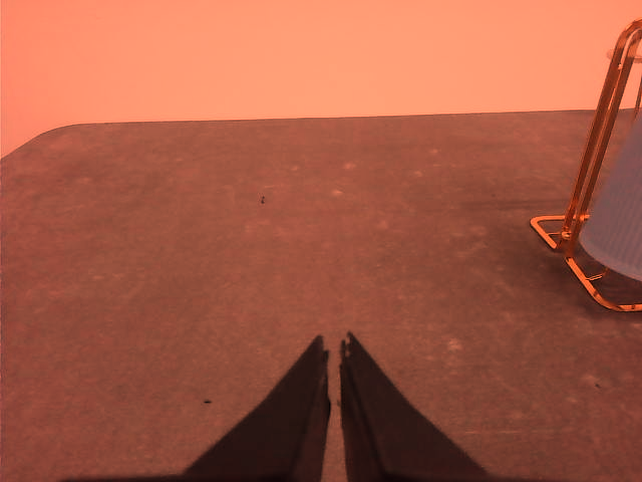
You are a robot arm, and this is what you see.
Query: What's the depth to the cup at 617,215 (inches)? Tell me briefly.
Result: Roughly 11.1 in from the viewpoint.
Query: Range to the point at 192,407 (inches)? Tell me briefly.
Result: Close to 9.9 in.
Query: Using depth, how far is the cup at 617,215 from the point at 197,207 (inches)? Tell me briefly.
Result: About 14.1 in apart.
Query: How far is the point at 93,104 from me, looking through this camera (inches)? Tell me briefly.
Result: Somewhere near 27.7 in.
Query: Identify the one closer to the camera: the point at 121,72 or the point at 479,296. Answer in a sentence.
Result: The point at 479,296 sits closer.
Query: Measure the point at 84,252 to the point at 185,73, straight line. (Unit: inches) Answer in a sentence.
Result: They're about 15.4 in apart.
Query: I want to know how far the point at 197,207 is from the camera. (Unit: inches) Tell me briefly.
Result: Somewhere near 18.0 in.
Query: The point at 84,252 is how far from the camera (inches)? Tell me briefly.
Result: Depth: 15.3 in.
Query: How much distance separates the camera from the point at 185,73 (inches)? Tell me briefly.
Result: 26.9 in, roughly.
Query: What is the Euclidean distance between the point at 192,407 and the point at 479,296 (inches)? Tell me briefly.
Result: Best guess: 8.1 in.
